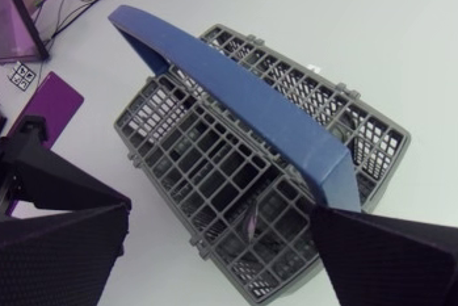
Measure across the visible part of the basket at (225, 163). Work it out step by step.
Physical size ≈ 14.5 cm
Edge pixels: (164, 199), (288, 59)
Apparent size = √((288 - 164)² + (199 - 59)²) = 187 px
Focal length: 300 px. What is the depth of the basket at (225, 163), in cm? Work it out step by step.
Depth = focal length · physical size / apparent size = 300 · 14.5 / 187 = 23.3 cm
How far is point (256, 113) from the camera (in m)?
0.108
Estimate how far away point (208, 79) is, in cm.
12.0
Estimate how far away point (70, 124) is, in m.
0.525
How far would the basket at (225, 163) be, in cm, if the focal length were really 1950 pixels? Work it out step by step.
Depth = focal length · physical size / apparent size = 1950 · 14.5 / 187 = 151.2 cm
